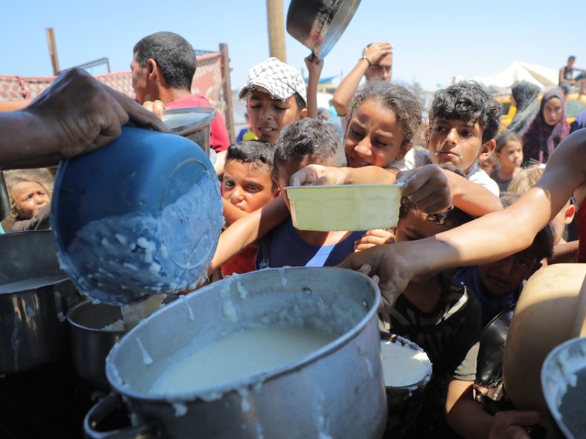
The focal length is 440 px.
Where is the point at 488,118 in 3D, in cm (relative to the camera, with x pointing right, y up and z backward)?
(118, 61, -254)

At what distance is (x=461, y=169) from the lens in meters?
2.38

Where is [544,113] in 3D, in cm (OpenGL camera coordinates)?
(321, 136, -531)

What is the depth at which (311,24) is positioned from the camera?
2184 millimetres

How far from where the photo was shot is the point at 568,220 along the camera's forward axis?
268 centimetres

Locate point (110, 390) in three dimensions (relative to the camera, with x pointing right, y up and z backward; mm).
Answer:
(-438, -419, -1156)

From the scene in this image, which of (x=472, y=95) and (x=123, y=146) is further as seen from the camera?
(x=472, y=95)

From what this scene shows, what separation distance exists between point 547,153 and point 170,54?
4635mm

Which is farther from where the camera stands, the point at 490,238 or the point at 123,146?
the point at 490,238

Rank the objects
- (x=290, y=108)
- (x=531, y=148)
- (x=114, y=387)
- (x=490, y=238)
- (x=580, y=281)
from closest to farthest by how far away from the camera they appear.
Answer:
(x=114, y=387) → (x=580, y=281) → (x=490, y=238) → (x=290, y=108) → (x=531, y=148)

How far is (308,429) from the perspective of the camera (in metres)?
0.67

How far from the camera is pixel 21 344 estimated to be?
48.3 inches

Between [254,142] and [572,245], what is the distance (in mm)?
1985

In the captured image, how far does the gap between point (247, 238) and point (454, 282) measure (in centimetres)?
99

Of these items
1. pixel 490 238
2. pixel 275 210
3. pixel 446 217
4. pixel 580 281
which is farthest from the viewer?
pixel 275 210

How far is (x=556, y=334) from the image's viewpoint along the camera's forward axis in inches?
36.5

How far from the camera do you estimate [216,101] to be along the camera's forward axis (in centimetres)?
866

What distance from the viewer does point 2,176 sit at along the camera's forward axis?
1908mm

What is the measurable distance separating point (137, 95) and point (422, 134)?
2347 millimetres

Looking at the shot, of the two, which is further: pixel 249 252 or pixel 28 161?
pixel 249 252

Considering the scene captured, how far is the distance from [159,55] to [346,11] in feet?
5.86

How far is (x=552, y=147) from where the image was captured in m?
5.33

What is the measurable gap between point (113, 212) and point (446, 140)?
6.60ft
